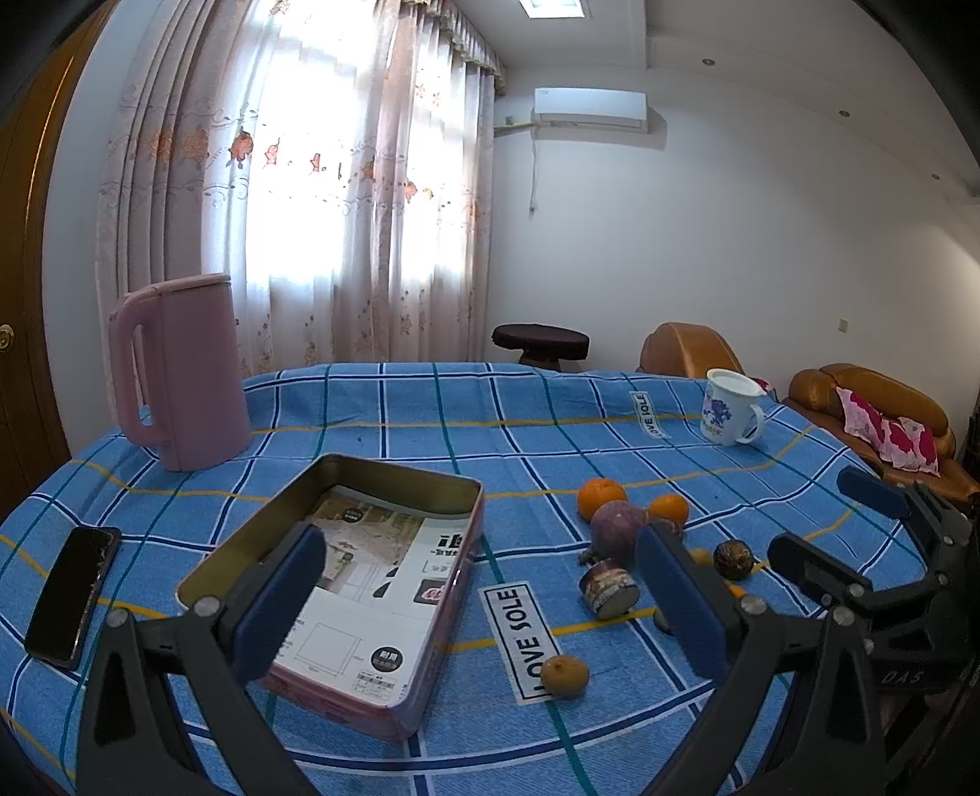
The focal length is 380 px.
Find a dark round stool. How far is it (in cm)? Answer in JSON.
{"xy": [541, 343], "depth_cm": 213.3}
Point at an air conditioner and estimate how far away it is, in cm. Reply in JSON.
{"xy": [590, 111], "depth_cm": 181.8}
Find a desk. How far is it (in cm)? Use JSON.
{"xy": [429, 398], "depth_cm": 50.1}
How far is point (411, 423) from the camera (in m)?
0.476
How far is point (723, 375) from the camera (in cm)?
50.6
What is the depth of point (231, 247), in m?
0.820
